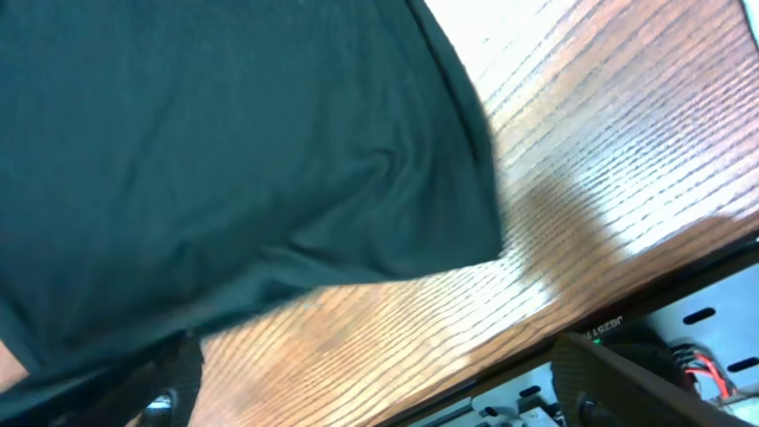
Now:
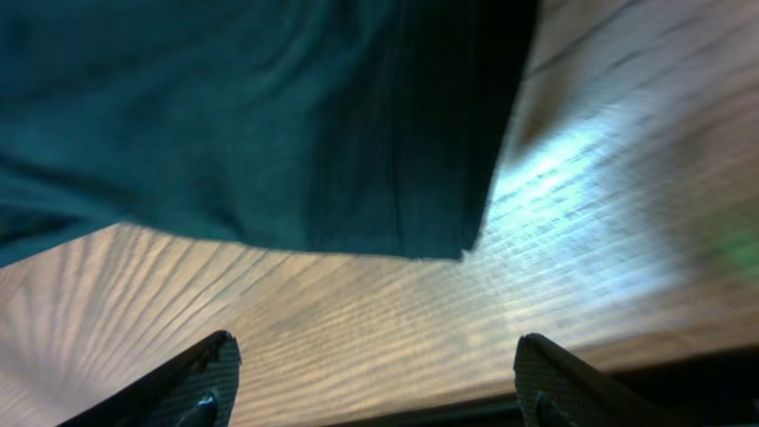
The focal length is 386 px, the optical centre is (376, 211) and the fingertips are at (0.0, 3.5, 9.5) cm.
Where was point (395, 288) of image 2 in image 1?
[387, 311]
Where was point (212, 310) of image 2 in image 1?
[282, 340]
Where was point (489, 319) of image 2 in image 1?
[440, 324]
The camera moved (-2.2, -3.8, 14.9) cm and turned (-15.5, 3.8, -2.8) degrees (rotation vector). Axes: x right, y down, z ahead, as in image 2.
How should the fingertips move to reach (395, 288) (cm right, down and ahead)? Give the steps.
Same point in image 1: (387, 311)
Lens distortion: small
Corrected for the turn = (387, 311) rotated by (15.5, -3.8, 2.8) degrees = (359, 204)
Parallax in y = 204 - 288 = -84 px
Pixels from centre = 204 - 211 = -7 px
Depth = (focal length * move down - pixels from centre * move ahead) / parallax = (386 * (-3.8) - (-7) * 14.9) / (-84) = (-1466.8 - (-104.3)) / (-84) = -1362.5 / (-84) = 16.2 cm
Right of the camera = (x - centre x) * depth / focal length = (395 - 376) * 16.2 / 386 = 0.8 cm
Down from the camera = (y - centre y) * depth / focal length = (288 - 211) * 16.2 / 386 = 3.2 cm
From the fingertips = (right, down, depth) - fingertips = (0.8, 3.2, 16.2) - (0.0, 3.5, 9.5) = (0.8, -0.3, 6.7) cm
Between the fingers? no
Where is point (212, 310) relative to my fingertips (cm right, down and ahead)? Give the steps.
Same point in image 1: (282, 340)
Lens distortion: small
Corrected for the turn = (282, 340) rotated by (15.5, -3.8, 2.8) degrees = (256, 227)
Parallax in y = 227 - 310 = -83 px
Pixels from centre = 227 - 211 = 16 px
Depth = (focal length * move down - pixels from centre * move ahead) / parallax = (386 * (-3.8) - 16 * 14.9) / (-83) = (-1466.8 - 238.4) / (-83) = -1705.2 / (-83) = 20.5 cm
Right of the camera = (x - centre x) * depth / focal length = (212 - 376) * 20.5 / 386 = -8.7 cm
Down from the camera = (y - centre y) * depth / focal length = (310 - 211) * 20.5 / 386 = 5.3 cm
From the fingertips = (right, down, depth) - fingertips = (-8.7, 5.3, 20.5) - (0.0, 3.5, 9.5) = (-8.7, 1.8, 11.0) cm
Between the fingers? no
